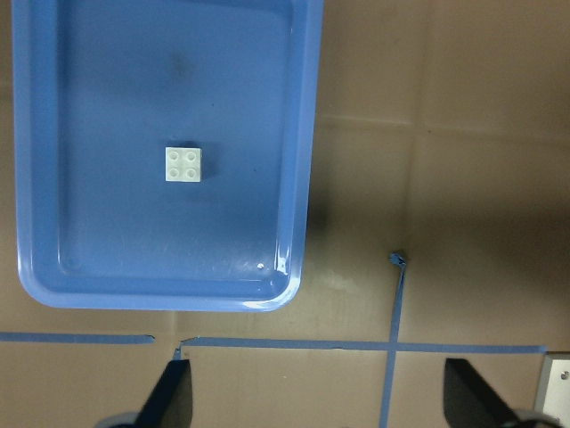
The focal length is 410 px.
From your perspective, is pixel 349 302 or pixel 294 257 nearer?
pixel 294 257

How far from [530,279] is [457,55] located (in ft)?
0.871

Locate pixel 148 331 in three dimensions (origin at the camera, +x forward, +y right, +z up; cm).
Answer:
(43.5, -14.6, -12.1)

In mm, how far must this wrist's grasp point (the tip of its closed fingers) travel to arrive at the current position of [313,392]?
339

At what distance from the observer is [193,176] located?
39.2cm

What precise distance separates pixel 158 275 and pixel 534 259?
0.419m

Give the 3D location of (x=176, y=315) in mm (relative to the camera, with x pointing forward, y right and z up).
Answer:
(435, -116, -105)

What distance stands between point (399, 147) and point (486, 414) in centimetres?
35.0

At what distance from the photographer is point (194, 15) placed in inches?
15.35

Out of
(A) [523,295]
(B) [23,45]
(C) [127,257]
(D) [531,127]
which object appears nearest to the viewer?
(B) [23,45]

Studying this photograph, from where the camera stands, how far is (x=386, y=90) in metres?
0.423

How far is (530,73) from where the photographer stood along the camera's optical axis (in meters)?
0.438

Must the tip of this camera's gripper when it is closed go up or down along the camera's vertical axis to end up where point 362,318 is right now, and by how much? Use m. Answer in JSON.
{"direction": "down", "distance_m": 0.057}

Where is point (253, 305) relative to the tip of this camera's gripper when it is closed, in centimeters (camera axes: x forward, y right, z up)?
(24.9, -4.6, -3.1)

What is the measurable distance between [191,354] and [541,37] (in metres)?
0.501

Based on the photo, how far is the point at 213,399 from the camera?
1.492ft

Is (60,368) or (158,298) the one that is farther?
(60,368)

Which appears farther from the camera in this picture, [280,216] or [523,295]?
[523,295]

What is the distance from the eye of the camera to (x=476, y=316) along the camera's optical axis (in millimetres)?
476

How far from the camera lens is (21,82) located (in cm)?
35.5

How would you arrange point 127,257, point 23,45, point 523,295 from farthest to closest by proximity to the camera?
point 523,295 > point 127,257 > point 23,45

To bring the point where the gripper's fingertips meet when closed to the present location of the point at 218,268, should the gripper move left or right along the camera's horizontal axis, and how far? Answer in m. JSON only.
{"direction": "left", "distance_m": 0.084}

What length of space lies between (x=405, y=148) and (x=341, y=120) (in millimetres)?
75

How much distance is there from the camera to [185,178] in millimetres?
394

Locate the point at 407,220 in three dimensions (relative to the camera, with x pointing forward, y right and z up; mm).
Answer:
(447, 130, -5)

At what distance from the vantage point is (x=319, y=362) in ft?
1.516

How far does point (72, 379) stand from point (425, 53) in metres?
0.499
